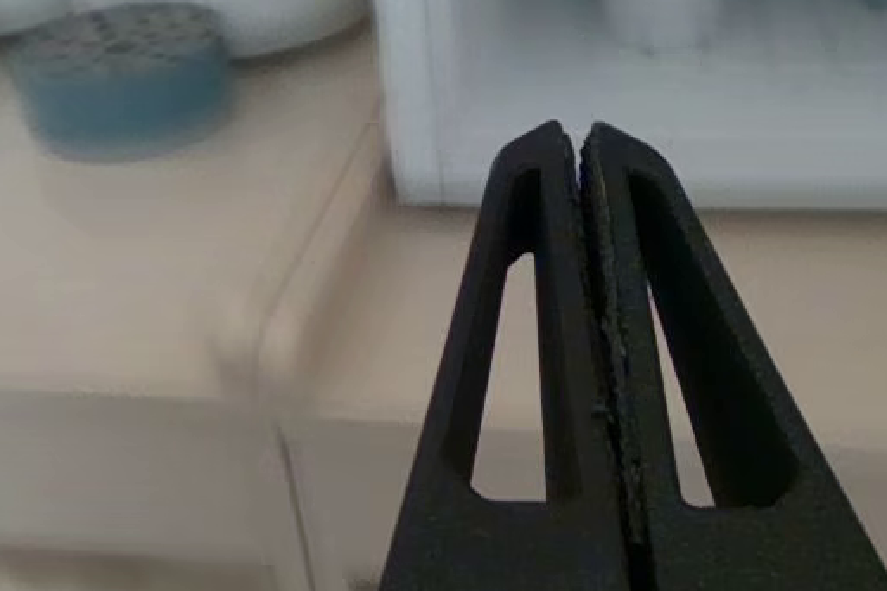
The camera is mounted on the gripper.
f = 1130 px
how far away is the blue container seen at x=123, y=78 from the camera in this shot
roughly 23.7 inches
Teleop here, how wide is the blue container seen at x=123, y=78 so I can set the jaws?
roughly 4.4 inches
